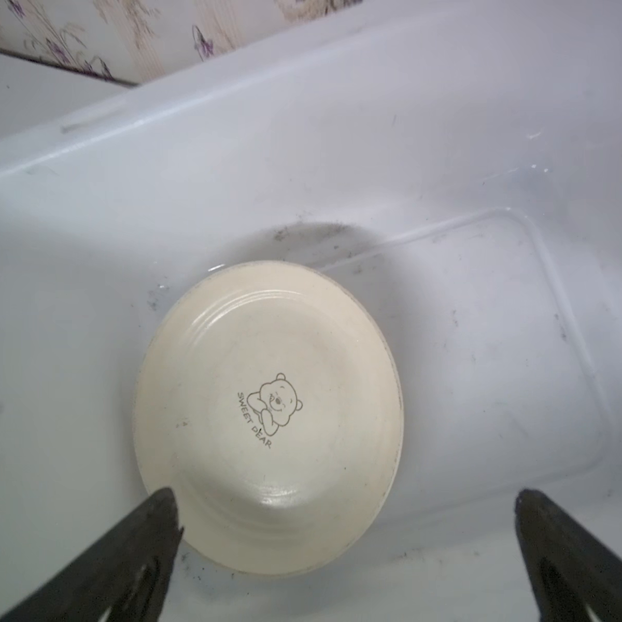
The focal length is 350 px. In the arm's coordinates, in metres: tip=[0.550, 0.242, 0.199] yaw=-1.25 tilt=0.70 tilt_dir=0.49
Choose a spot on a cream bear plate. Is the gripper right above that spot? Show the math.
Cream bear plate: pixel (268, 414)
Where the gripper would land: (371, 439)
Gap right in the picture ≈ -0.082 m
Gap up in the picture ≈ 0.014 m
Picture right, in the arm's axes = (cos(yaw), sin(yaw)) = (cos(-1.25), sin(-1.25)) = (0.315, -0.949)
Picture up, in the arm's axes = (-sin(yaw), cos(yaw)) = (0.949, 0.315)
Move = gap right × picture right + gap up × picture up = -0.082 × (0.315, -0.949) + 0.014 × (0.949, 0.315) = (-0.013, 0.082) m
Target = tip + move = (0.550, 0.242) + (-0.013, 0.082) = (0.537, 0.324) m
Length of the move = √((-0.013)² + 0.082²) = 0.083 m
Lined up (within 0.02 m)? 0.083 ≥ 0.02, so no
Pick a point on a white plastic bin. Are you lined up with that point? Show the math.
White plastic bin: pixel (1, 226)
Where the gripper would land: (371, 439)
Gap right in the picture ≈ -0.205 m
Gap up in the picture ≈ 0.118 m
Picture right, in the arm's axes = (cos(yaw), sin(yaw)) = (cos(-1.25), sin(-1.25)) = (0.315, -0.949)
Picture up, in the arm's axes = (-sin(yaw), cos(yaw)) = (0.949, 0.315)
Move = gap right × picture right + gap up × picture up = -0.205 × (0.315, -0.949) + 0.118 × (0.949, 0.315) = (0.047, 0.232) m
Target = tip + move = (0.550, 0.242) + (0.047, 0.232) = (0.597, 0.474) m
Length of the move = √(0.047² + 0.232²) = 0.237 m
Lined up (within 0.02 m)? 0.237 ≥ 0.02, so no
